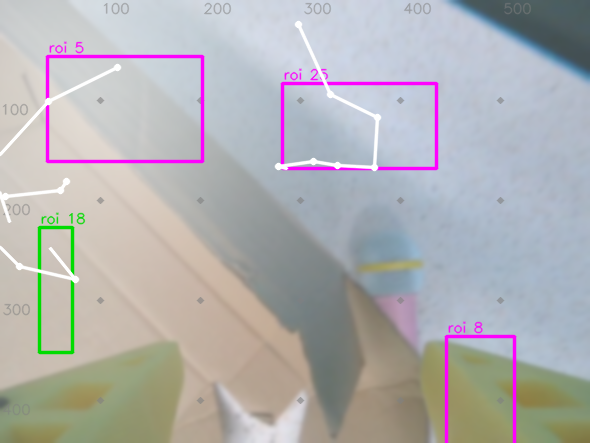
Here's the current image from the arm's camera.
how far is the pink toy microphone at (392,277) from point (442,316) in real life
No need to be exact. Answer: approx 8 centimetres
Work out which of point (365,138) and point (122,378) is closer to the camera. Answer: Pretty sure it's point (122,378).
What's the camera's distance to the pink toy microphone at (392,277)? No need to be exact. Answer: 27 centimetres.
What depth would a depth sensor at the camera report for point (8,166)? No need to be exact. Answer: Roughly 30 centimetres from the viewpoint.
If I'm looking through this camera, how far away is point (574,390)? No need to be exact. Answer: It's 6 centimetres away.
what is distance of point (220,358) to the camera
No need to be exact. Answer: Roughly 28 centimetres.
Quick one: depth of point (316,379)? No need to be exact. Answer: The camera is 14 centimetres from point (316,379).
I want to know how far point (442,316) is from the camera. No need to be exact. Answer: The camera is 31 centimetres from point (442,316).
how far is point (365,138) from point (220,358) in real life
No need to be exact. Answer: Estimated: 23 centimetres.
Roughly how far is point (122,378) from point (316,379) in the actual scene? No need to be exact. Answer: I'd say 8 centimetres.
